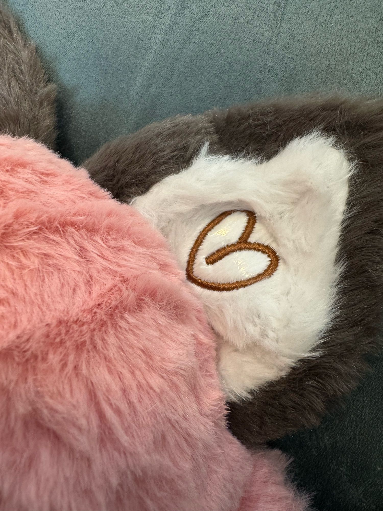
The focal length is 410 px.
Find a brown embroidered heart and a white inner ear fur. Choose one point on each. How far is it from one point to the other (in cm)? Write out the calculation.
Brown embroidered heart: at (230, 250), depth ≈ 14.6 cm
White inner ear fur: at (281, 225), depth ≈ 14.1 cm
Difference across the image ≈ 1.9 cm
Depth difference = 14.6 - 14.1 = 0.5 cm
Distance = sqrt(difference across the image^2 + depth difference^2) = sqrt(1.9^2 + 0.5^2) = 2.0 cm
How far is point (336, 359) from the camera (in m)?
0.13
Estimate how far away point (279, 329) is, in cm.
12.9
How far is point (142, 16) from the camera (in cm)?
17.0
